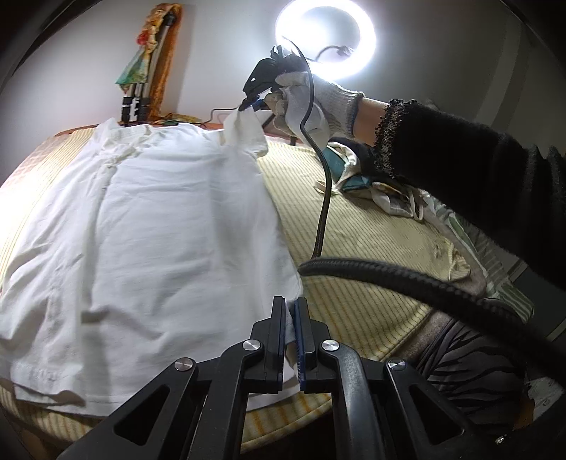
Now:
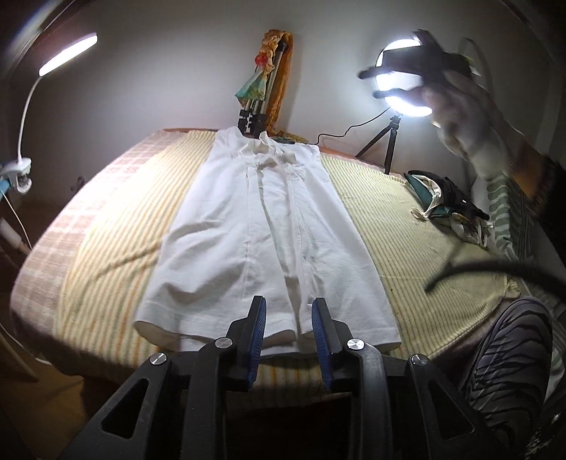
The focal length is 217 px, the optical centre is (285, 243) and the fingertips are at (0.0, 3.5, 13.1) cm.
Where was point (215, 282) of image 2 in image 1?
[26, 325]
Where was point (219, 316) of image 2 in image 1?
[33, 363]
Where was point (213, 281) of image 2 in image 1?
[24, 324]
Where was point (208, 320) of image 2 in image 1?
[26, 367]
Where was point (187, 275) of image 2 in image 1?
[9, 318]
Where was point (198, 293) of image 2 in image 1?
[14, 339]
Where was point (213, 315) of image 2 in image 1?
[29, 362]
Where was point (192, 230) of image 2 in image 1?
[23, 261]
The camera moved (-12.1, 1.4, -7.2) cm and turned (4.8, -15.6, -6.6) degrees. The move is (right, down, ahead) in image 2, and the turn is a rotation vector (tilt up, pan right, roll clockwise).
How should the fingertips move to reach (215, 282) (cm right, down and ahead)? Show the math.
In image 1: (26, 325)
Lens distortion: too large to triangulate
Estimated depth ≈ 17.6 cm
Right of the camera ≈ -5.9 cm
Down from the camera ≈ 3.3 cm
From the fingertips = (right, down, depth) - fingertips = (-5.9, 3.3, 17.6) - (0.0, 3.5, 13.1) = (-5.9, -0.2, 4.5) cm
Between the fingers? no
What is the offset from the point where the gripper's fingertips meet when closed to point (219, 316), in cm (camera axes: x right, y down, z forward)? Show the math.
In image 1: (33, 363)
Lens distortion: too large to triangulate
Estimated depth ≈ 16.2 cm
Right of the camera ≈ -5.3 cm
Down from the camera ≈ 5.9 cm
From the fingertips = (right, down, depth) - fingertips = (-5.3, 5.9, 16.2) - (0.0, 3.5, 13.1) = (-5.3, 2.4, 3.1) cm
Between the fingers? no
